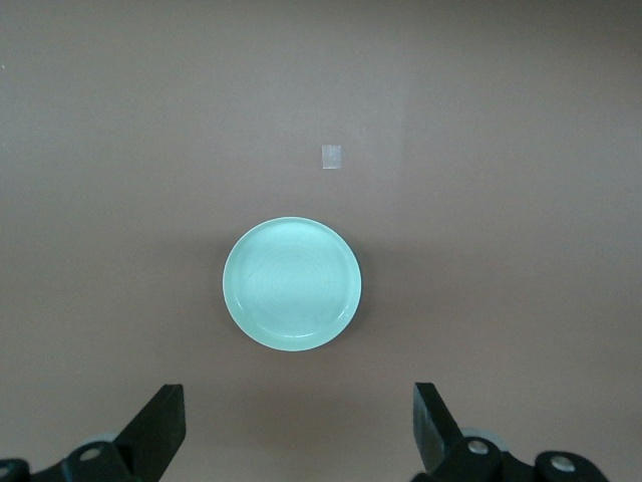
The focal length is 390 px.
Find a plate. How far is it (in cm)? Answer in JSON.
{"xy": [291, 273], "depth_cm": 52.9}
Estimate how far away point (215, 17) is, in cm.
47.3
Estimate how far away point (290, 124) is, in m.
0.496
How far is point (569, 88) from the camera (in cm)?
48.9
